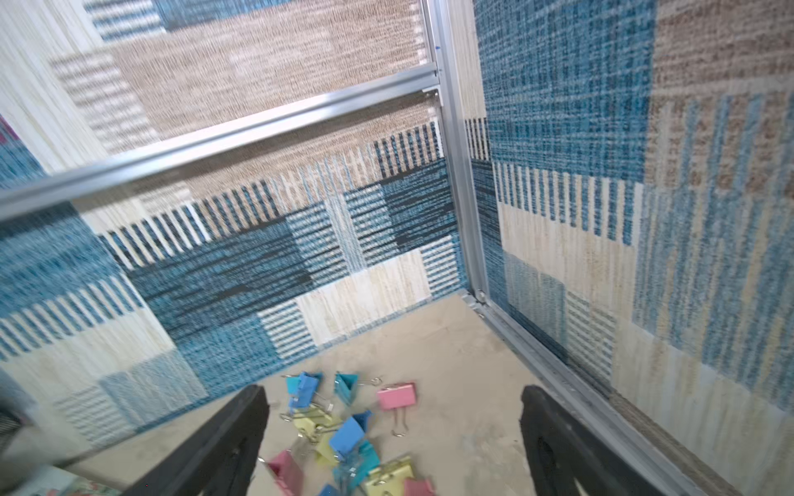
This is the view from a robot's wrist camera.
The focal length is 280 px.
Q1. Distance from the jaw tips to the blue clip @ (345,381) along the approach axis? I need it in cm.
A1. 22.4 centimetres.

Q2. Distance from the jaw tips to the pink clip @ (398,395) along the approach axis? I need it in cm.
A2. 20.0 centimetres.

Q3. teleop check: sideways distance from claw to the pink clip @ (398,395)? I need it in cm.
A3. Right by 0.6 centimetres.

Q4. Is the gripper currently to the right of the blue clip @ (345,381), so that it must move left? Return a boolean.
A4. True

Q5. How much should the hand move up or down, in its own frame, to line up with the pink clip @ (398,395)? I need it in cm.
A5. Down by 26.3 centimetres.

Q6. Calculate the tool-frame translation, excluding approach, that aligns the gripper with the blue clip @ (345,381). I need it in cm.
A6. Left by 7.2 centimetres and down by 26.6 centimetres.

